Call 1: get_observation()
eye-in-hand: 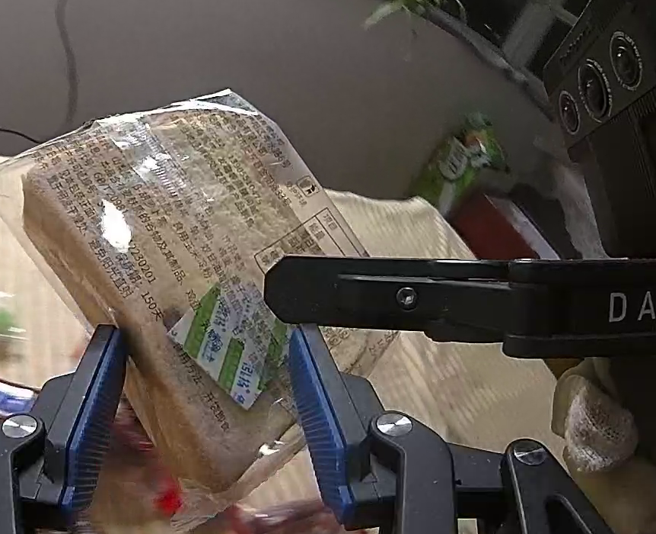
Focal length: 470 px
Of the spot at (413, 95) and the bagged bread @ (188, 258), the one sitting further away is the spot at (413, 95).
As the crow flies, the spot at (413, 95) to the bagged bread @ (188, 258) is 32.6 inches.
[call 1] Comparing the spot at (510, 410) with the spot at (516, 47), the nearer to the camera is the spot at (510, 410).
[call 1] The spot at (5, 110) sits 19.7 inches from the camera.
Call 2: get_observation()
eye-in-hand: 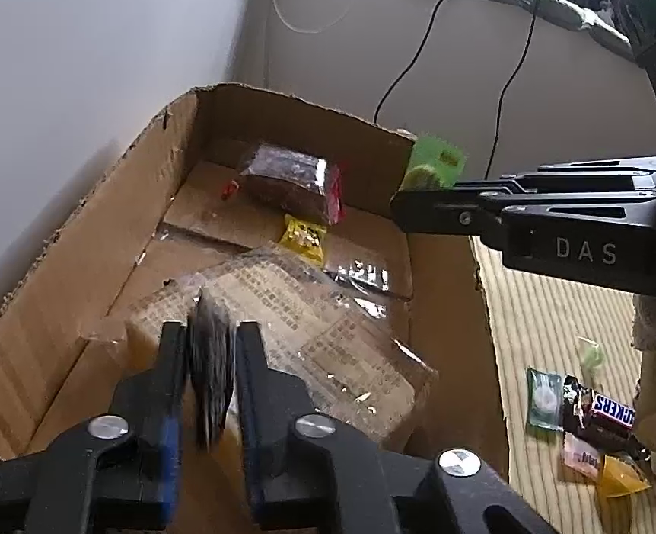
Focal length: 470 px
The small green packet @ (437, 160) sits 8.6 inches from the camera.
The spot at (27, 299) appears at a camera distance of 5.2 inches.
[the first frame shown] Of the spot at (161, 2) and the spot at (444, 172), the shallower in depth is the spot at (161, 2).
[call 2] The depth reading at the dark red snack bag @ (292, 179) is 10.5 inches.
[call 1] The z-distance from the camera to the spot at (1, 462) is 2.3 inches.
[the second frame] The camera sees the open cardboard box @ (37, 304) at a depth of 5.5 inches.
